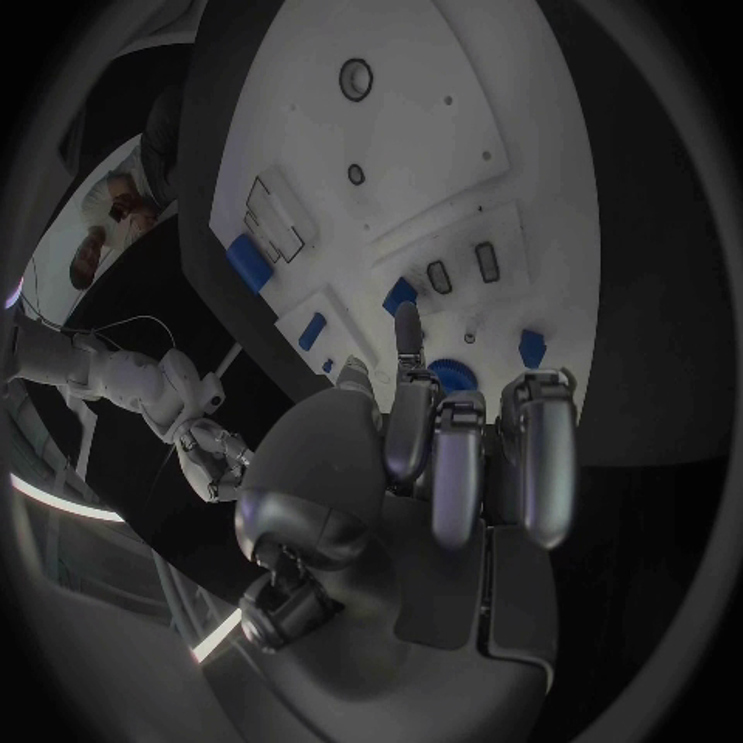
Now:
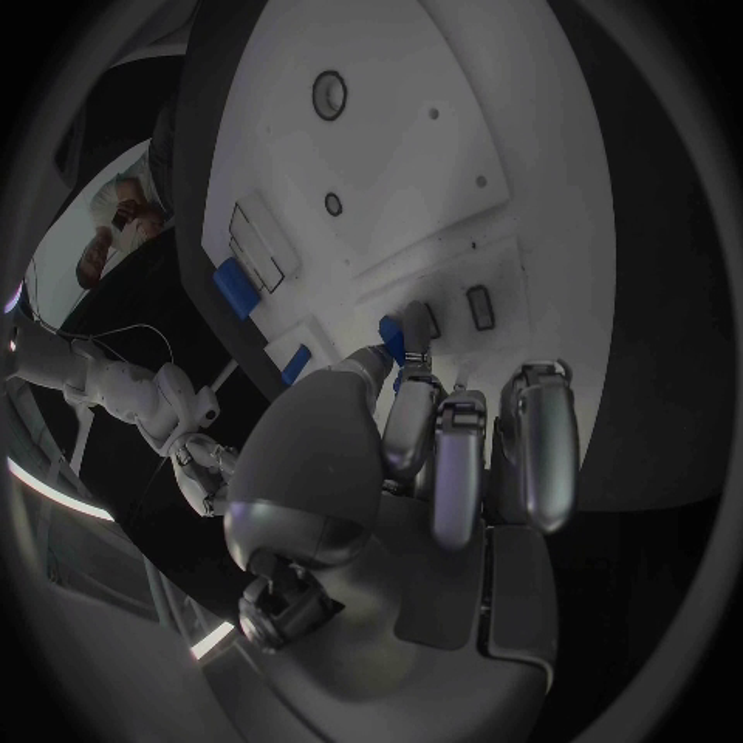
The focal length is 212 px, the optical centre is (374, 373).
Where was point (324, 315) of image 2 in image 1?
[339, 281]
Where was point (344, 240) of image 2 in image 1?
[364, 207]
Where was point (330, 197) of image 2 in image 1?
[353, 168]
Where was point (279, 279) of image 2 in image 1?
[298, 247]
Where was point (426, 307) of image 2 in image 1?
[439, 265]
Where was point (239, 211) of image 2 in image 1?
[259, 184]
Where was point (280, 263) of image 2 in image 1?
[300, 232]
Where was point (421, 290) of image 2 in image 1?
[435, 248]
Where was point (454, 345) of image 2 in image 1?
[463, 298]
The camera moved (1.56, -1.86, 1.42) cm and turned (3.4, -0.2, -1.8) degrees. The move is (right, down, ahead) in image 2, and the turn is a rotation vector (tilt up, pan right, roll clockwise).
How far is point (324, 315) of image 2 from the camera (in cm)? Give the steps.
Same point in image 1: (339, 281)
Lens distortion: too large to triangulate
Estimated depth ≈ 19.4 cm
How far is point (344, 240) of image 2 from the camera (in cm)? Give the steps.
Same point in image 1: (364, 207)
Lens distortion: too large to triangulate
Estimated depth ≈ 12.4 cm
